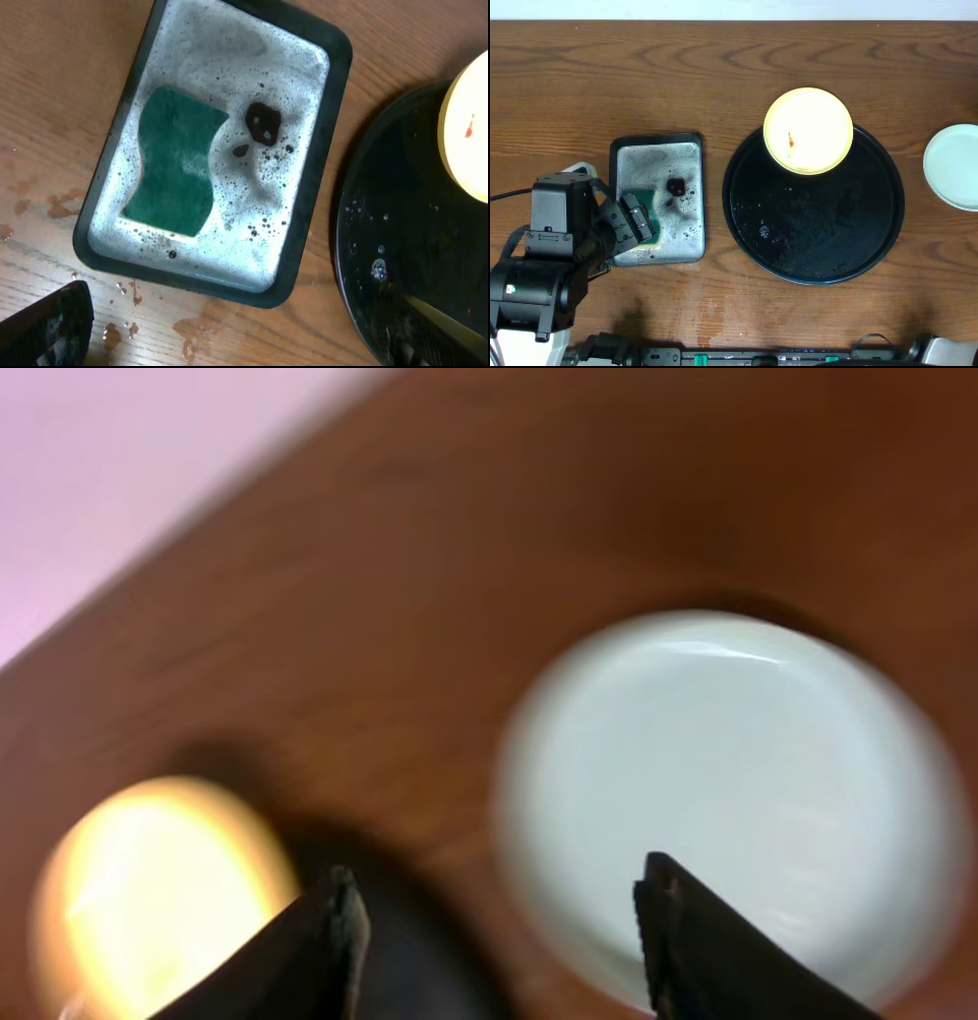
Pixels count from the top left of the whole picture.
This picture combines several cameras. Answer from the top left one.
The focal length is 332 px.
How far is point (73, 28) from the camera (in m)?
0.286
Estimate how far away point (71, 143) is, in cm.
28.2
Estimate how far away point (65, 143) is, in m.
0.281
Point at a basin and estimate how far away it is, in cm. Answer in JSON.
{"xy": [185, 281], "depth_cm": 28.7}
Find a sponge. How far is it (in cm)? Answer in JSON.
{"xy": [172, 157], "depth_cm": 27.4}
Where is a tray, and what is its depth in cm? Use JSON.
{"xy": [363, 255], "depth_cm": 35.0}
